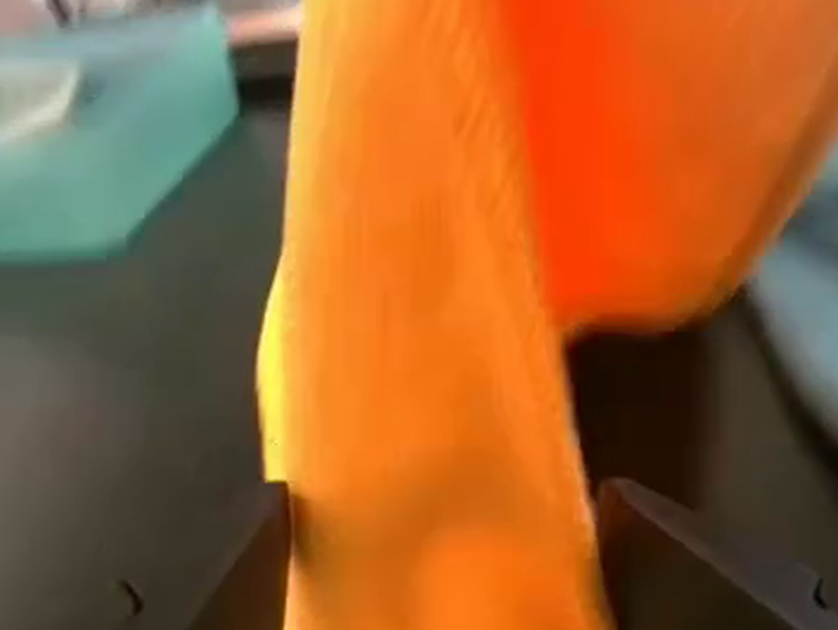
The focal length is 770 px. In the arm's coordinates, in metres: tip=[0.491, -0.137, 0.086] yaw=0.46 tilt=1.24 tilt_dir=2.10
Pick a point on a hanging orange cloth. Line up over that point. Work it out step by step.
Hanging orange cloth: at (441, 427)
Spot straight below the gripper: (448, 518)
Gap right in the picture: about 0.002 m
Gap up in the picture: about 0.004 m
Picture right, in the arm's axes = (cos(yaw), sin(yaw)) = (cos(0.46), sin(0.46)) = (0.896, 0.444)
Picture up, in the arm's axes = (-sin(yaw), cos(yaw)) = (-0.444, 0.896)
Move = gap right * picture right + gap up * picture up = 0.002 * (0.896, 0.444) + 0.004 * (-0.444, 0.896) = (0.000, 0.004) m
Goal = tip + move = (0.491, -0.137) + (0.000, 0.004) = (0.491, -0.133) m
Length of the move = sqrt(0.000^2 + 0.004^2) = 0.004 m
Already lined up (within 0.02 m)? 0.004 < 0.02, so yes
